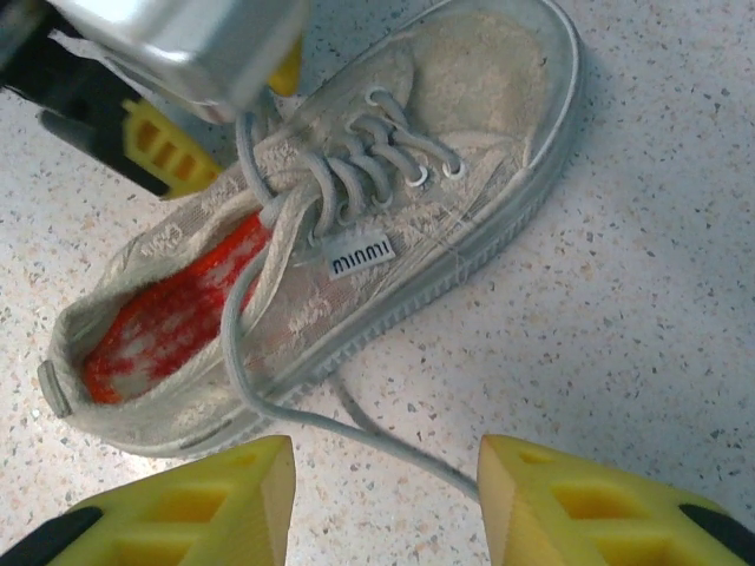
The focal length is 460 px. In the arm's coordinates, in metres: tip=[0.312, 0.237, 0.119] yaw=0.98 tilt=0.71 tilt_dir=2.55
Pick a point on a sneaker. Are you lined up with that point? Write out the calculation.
Sneaker: at (415, 164)
Going straight down, the gripper lands at: (386, 432)
Gap right in the image ≈ 0.012 m
Gap up in the image ≈ 0.102 m
Image right, in the arm's axes = (cos(yaw), sin(yaw)) = (cos(0.98), sin(0.98)) = (0.557, 0.830)
Image up, in the arm's axes = (-sin(yaw), cos(yaw)) = (-0.830, 0.557)
Move = gap right · image right + gap up · image up = 0.012 · (0.557, 0.830) + 0.102 · (-0.830, 0.557) = (-0.078, 0.067) m
Goal = tip + move = (0.312, 0.237) + (-0.078, 0.067) = (0.234, 0.304) m
Length of the move = √((-0.078)² + 0.067²) = 0.103 m
Lined up (within 0.02 m)? 0.103 ≥ 0.02, so no
